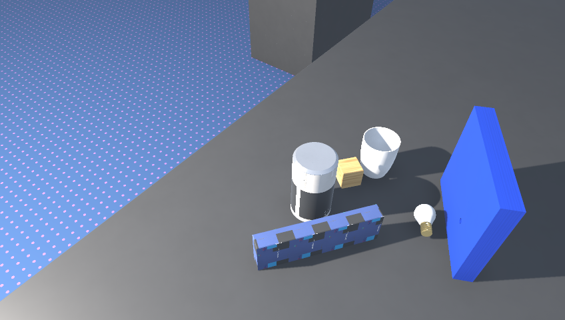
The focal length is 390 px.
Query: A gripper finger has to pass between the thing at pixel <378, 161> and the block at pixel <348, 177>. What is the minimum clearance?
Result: 0.8 centimetres.
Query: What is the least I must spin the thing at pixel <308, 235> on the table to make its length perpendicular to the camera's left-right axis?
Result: 72 deg.
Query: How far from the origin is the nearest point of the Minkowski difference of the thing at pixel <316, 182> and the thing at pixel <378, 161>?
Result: 8.5 centimetres.
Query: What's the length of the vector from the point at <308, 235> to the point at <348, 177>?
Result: 15.9 centimetres.
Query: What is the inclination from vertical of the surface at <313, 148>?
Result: 90 deg.
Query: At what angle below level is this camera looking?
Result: 46 deg.
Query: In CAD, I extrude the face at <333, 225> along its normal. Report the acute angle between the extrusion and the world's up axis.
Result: 1 deg.
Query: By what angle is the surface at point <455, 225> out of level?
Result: 90 deg.
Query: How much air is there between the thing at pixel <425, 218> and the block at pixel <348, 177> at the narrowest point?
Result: 10.0 centimetres.
